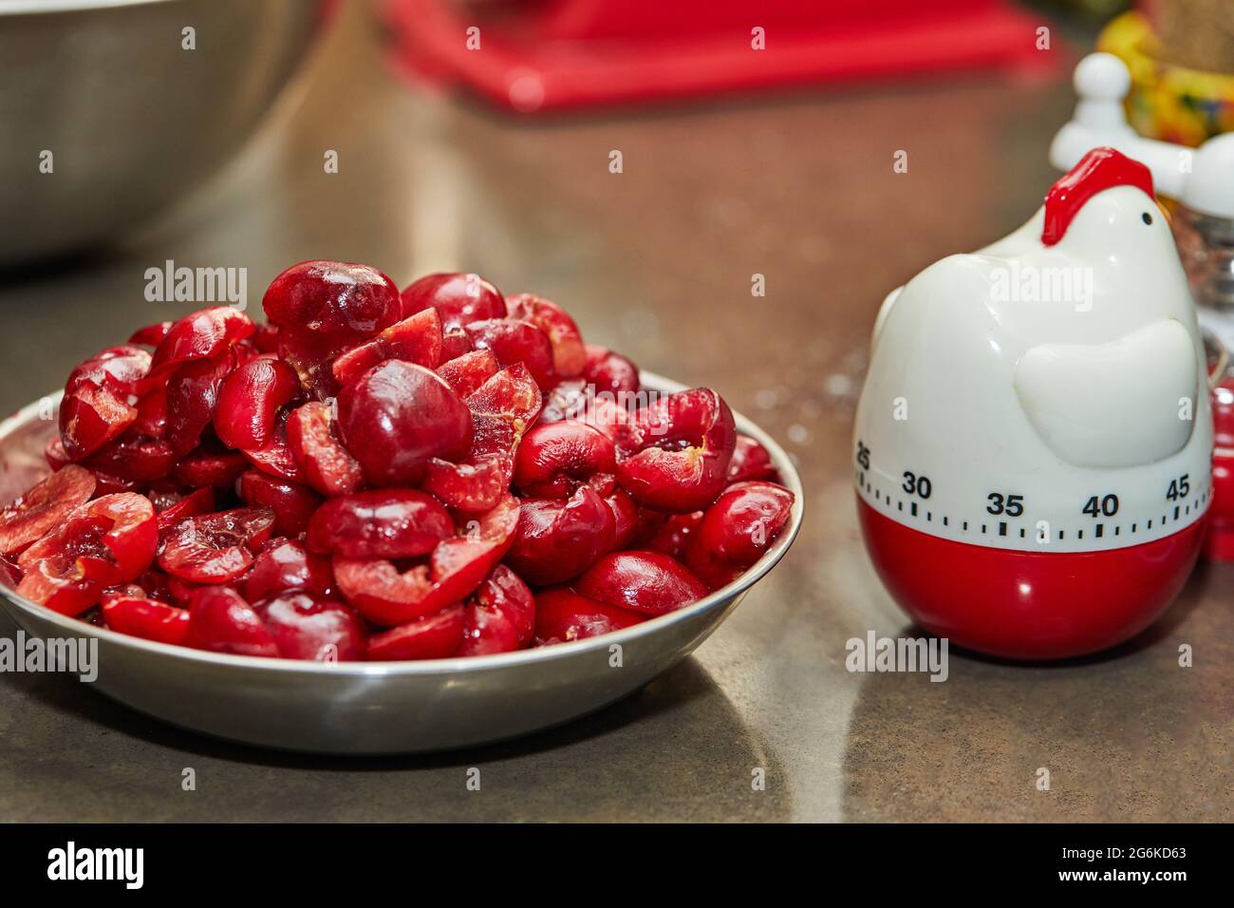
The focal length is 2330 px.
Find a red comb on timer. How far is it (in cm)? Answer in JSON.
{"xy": [1089, 185], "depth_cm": 37.6}
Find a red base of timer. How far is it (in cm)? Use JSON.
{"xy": [1028, 590], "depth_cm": 38.0}
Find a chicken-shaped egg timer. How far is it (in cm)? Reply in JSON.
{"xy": [1039, 426], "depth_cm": 36.7}
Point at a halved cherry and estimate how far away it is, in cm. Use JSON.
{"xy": [432, 576], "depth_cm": 34.8}
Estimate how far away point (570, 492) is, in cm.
37.1
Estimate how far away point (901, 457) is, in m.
0.383
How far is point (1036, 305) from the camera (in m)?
0.369
